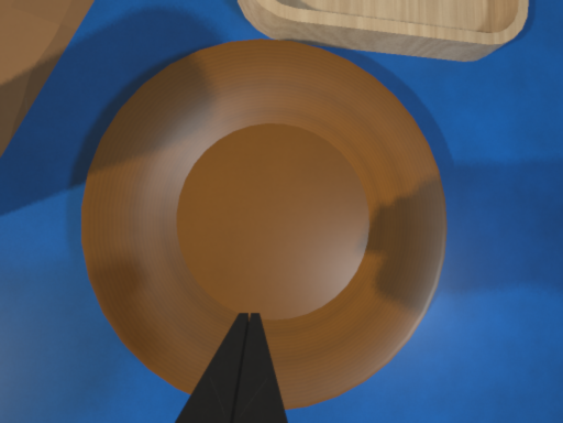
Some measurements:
### Between the surface at (552,57) and the plate at (265,217), what's the distance?
A) 2221 millimeters
B) 514 millimeters
C) 247 millimeters
D) 1069 millimeters
C)

### Between the surface at (34,127) and the surface at (473,162), what's the distance?
A) 105 millimeters
B) 168 millimeters
C) 269 millimeters
D) 430 millimeters
C)

### Between the surface at (96,142) and the surface at (385,230), what's the distance?
A) 174 millimeters
B) 345 millimeters
C) 88 millimeters
A)

